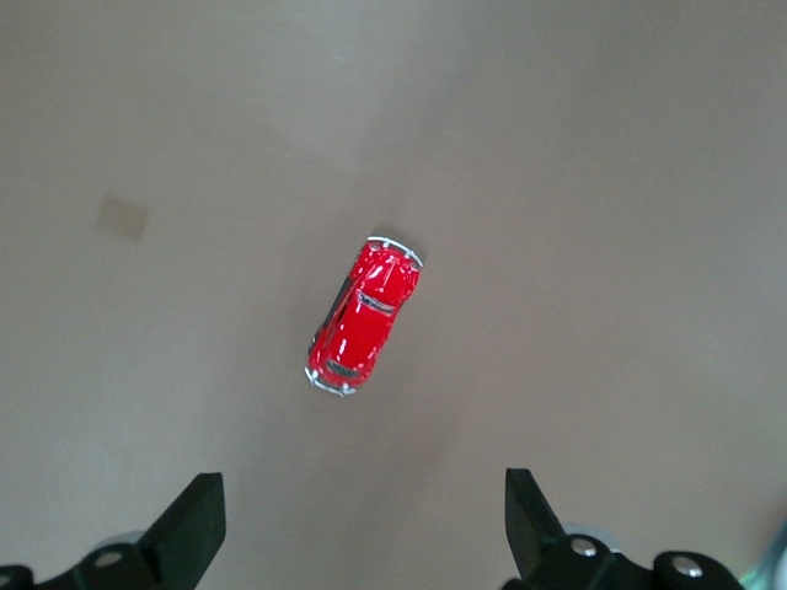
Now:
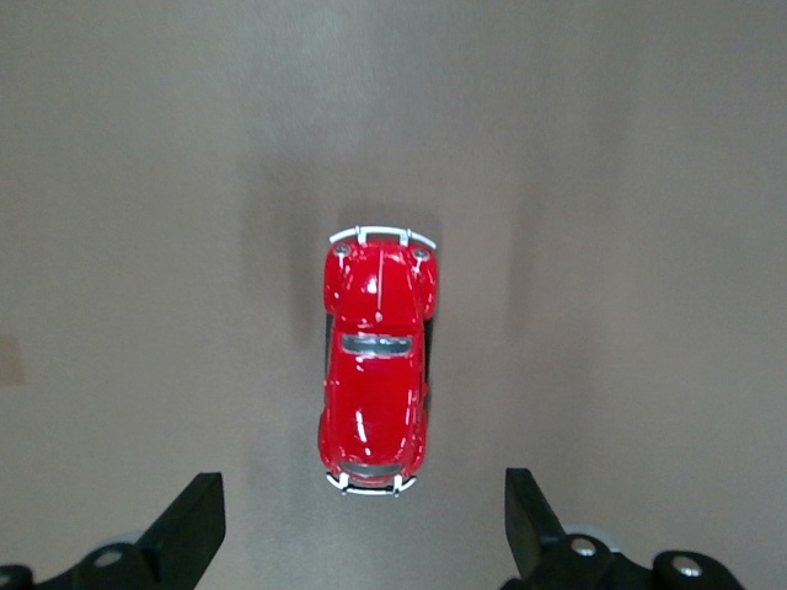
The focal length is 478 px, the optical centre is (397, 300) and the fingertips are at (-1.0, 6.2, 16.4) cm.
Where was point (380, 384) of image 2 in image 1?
[366, 326]
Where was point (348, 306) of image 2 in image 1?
[366, 278]
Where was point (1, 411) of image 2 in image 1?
[116, 249]
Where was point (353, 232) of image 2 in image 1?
[382, 239]
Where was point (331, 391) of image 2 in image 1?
[337, 319]
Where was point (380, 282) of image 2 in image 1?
[389, 272]
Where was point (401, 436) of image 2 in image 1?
[361, 361]
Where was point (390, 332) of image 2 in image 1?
[384, 300]
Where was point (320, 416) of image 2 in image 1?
[317, 329]
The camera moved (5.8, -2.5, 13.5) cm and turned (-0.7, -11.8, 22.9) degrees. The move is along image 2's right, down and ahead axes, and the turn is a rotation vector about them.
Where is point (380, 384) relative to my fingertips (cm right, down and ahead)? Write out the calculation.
Same point in image 1: (366, 326)
Lens distortion: small
Without the rotation = (366, 326) rotated by (0.7, 11.8, -22.9) degrees = (474, 311)
Disparity in x = 474 − 380 = 94 px
Pixels from centre = 474 − 397 = 77 px
Depth = (focal length × move right − pixels from centre × move ahead) / disparity = (478 × 5.8 − 77 × 13.5) / 94 = (2772.4 − 1039.5) / 94 = 1732.9 / 94 = 18.4 cm
Right of the camera = (x − centre x) × depth / focal length = (380 − 397) × 18.4 / 478 = -0.7 cm
Down from the camera = (y − centre y) × depth / focal length = (384 − 300) × 18.4 / 478 = 3.2 cm
From the fingertips = (right, down, depth) − fingertips = (-0.7, 3.2, 18.4) − (-1.0, 6.2, 16.4) = (0.3, -3.0, 2.0) cm
Would closing now pinch that exact spot? no
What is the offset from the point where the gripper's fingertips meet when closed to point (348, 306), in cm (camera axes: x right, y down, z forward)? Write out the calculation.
Same point in image 1: (366, 278)
Lens distortion: small
Without the rotation = (366, 278) rotated by (0.7, 11.8, -22.9) degrees = (455, 266)
Disparity in x = 455 − 348 = 107 px
Pixels from centre = 455 − 397 = 58 px
Depth = (focal length × move right − pixels from centre × move ahead) / disparity = (478 × 5.8 − 58 × 13.5) / 107 = (2772.4 − 783) / 107 = 1989.4 / 107 = 18.6 cm
Right of the camera = (x − centre x) × depth / focal length = (348 − 397) × 18.6 / 478 = -1.9 cm
Down from the camera = (y − centre y) × depth / focal length = (306 − 300) × 18.6 / 478 = 0.2 cm
From the fingertips = (right, down, depth) − fingertips = (-1.9, 0.2, 18.6) − (-1.0, 6.2, 16.4) = (-0.9, -6.0, 2.2) cm
Would closing now pinch that exact spot? no
